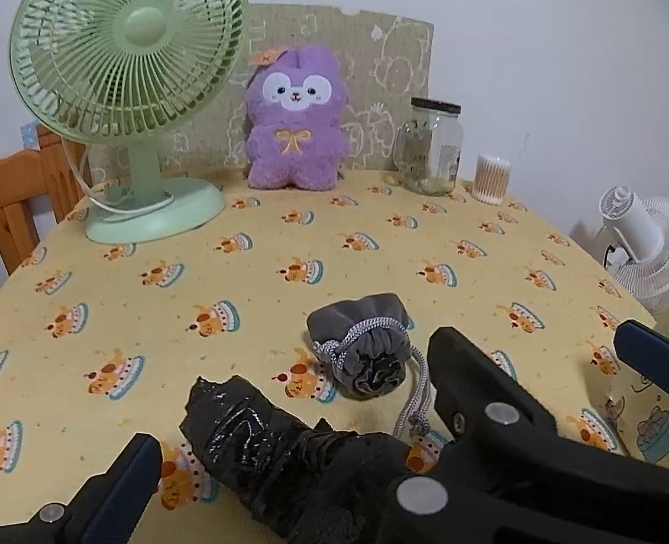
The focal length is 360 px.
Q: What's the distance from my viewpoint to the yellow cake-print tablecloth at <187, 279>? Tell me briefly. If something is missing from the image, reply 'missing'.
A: Approximately 28.0 cm.
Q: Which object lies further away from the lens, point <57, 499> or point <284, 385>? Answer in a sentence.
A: Point <284, 385> is the farther one.
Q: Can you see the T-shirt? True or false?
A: false
